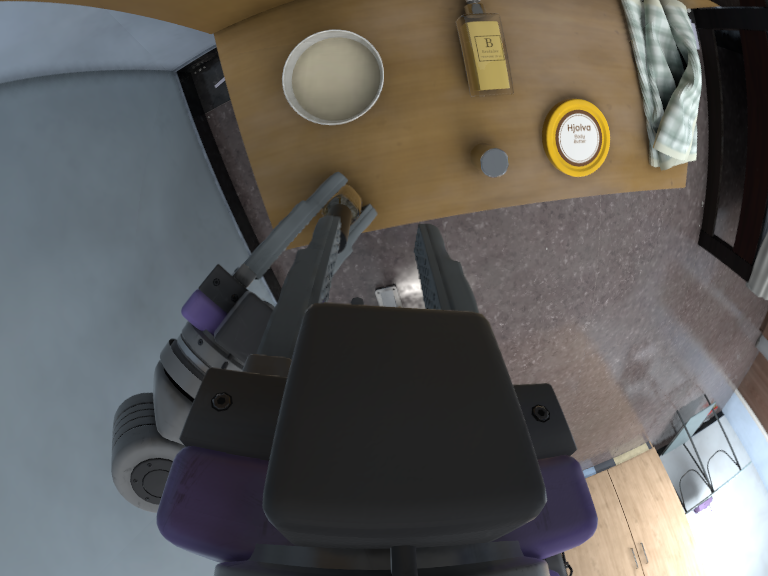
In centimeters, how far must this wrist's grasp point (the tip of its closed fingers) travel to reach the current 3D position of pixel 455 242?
98.3

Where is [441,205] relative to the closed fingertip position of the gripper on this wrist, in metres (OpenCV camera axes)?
(0.052, -0.041, 0.094)

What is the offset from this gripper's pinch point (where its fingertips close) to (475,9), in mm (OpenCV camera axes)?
(67, -167, -10)

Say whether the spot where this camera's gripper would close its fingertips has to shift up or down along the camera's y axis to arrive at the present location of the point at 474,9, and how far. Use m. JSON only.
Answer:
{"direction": "up", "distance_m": 0.167}

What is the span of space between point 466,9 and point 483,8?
1.2 cm

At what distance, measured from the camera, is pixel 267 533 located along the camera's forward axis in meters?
0.04

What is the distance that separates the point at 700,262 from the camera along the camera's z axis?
113.5 cm

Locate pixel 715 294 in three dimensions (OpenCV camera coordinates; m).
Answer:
(2.146, 0.042, 1.255)

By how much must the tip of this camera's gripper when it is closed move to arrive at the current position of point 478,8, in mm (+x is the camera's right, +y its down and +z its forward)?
(70, -168, -10)

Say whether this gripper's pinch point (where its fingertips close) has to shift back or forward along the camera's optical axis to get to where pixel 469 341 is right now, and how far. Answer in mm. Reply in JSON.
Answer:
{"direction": "back", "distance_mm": 120}

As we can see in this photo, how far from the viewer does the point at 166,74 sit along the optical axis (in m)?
0.64

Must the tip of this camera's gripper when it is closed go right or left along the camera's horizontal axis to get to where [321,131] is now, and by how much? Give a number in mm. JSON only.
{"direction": "left", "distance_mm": 46}

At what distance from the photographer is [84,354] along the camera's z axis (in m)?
0.36

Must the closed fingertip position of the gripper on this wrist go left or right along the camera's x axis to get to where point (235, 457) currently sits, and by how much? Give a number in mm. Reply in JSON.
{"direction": "left", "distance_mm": 23}

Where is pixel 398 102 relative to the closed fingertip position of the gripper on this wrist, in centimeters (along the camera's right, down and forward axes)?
(1.4, -11.3, 4.8)

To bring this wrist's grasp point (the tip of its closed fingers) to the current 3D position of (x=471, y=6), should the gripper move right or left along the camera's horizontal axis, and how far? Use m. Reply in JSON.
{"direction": "right", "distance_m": 0.065}

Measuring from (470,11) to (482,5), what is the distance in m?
0.01

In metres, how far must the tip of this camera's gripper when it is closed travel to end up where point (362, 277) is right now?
1.02

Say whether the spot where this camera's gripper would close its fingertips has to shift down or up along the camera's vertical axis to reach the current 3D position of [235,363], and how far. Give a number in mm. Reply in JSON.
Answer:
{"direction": "down", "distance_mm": 74}
